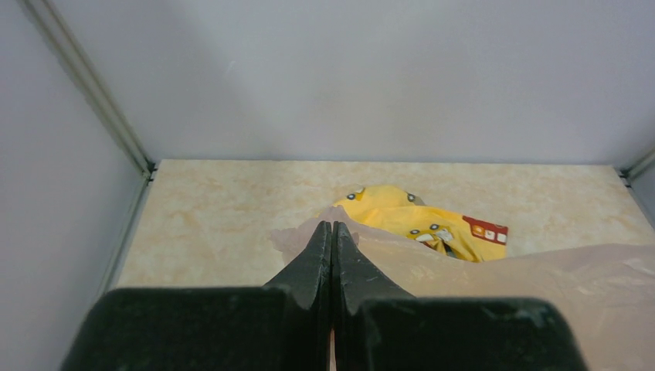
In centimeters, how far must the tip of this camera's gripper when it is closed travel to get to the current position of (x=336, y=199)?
58.5

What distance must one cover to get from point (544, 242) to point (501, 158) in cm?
22.0

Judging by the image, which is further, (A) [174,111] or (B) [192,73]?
(A) [174,111]

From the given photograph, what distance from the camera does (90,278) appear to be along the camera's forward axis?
24.20 inches

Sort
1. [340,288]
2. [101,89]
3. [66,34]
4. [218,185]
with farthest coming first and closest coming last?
[218,185], [101,89], [66,34], [340,288]

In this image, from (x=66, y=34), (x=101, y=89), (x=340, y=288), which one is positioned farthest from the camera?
(x=101, y=89)

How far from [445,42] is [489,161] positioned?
36.9cm

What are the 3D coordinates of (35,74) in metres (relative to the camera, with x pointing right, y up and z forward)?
(-0.448, 0.167, 0.497)

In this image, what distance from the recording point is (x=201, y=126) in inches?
28.00

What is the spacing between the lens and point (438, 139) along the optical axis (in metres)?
0.754

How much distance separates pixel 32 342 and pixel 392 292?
664mm

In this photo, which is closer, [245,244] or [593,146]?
[245,244]

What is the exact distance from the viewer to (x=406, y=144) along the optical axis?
0.764m

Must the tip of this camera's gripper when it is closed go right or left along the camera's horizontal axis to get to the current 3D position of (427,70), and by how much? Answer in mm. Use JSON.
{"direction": "right", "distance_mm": 174}

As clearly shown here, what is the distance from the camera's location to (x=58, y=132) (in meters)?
0.541

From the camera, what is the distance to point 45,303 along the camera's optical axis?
1.711 feet

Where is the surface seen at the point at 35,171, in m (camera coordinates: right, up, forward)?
(-0.451, 0.021, 0.500)

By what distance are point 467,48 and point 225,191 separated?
0.557 m

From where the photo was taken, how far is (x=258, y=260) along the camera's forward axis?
2.112ft

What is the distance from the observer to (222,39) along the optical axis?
556 millimetres

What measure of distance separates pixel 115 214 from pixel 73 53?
316 mm

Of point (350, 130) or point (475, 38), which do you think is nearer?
point (475, 38)

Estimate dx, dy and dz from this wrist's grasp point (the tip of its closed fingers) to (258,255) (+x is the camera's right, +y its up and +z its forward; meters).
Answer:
(-0.145, -0.116, 0.500)

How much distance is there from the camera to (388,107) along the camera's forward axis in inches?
26.78

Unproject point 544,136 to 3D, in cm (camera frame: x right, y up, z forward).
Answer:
(47.9, 11.2, 75.0)

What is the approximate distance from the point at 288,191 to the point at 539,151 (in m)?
0.602

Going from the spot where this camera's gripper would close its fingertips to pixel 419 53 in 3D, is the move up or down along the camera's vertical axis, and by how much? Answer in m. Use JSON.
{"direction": "up", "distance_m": 0.250}
